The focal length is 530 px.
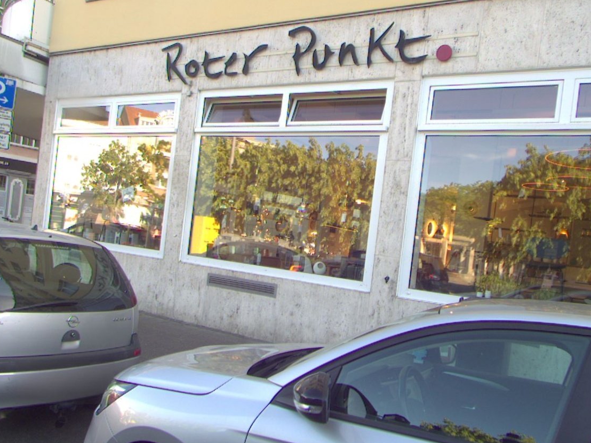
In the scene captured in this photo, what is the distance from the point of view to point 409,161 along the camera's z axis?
254 inches

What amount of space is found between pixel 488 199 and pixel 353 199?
329cm

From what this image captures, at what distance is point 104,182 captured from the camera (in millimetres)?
11338

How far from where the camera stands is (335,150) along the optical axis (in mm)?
12232

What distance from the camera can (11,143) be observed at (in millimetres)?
7662

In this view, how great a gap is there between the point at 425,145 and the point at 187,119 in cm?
391

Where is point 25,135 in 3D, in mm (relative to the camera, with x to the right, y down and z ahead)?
(-8170, -2485, 16251)

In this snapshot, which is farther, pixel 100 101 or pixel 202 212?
pixel 100 101

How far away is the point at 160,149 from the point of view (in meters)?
16.3

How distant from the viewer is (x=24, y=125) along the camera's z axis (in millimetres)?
14206

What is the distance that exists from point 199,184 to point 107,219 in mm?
2126

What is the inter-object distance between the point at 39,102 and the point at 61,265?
8.46 m

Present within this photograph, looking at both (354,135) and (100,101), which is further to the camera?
(100,101)

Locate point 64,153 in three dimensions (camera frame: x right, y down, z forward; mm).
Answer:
(-4490, -1261, 10432)

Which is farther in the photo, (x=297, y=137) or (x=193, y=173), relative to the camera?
(x=193, y=173)

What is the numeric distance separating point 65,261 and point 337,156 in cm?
902

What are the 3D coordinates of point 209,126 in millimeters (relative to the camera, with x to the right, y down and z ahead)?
(-1329, -1411, 8285)

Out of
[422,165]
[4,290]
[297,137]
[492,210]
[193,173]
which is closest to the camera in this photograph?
[4,290]

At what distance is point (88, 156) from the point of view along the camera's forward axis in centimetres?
1097

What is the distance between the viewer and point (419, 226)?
6.50 m

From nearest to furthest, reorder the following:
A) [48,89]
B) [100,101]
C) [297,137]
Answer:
[297,137] < [100,101] < [48,89]

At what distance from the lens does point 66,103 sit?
10.1 metres

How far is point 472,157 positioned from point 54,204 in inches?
338
